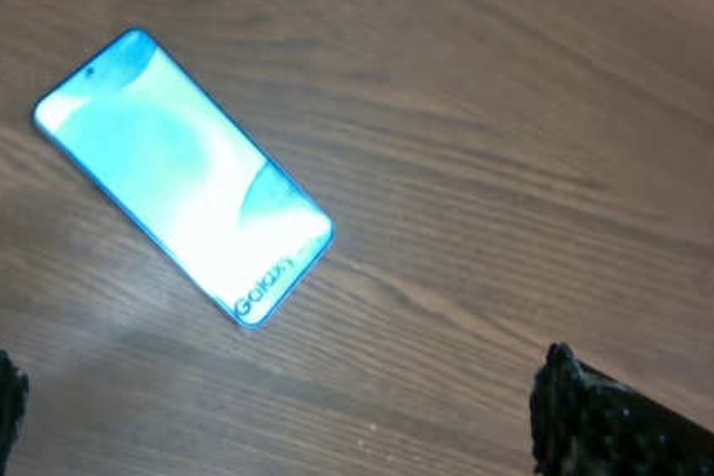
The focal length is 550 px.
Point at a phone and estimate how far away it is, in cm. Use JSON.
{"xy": [128, 114], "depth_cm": 27.6}
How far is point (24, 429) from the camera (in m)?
0.244
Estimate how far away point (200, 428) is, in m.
0.270
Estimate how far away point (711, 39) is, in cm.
47.2
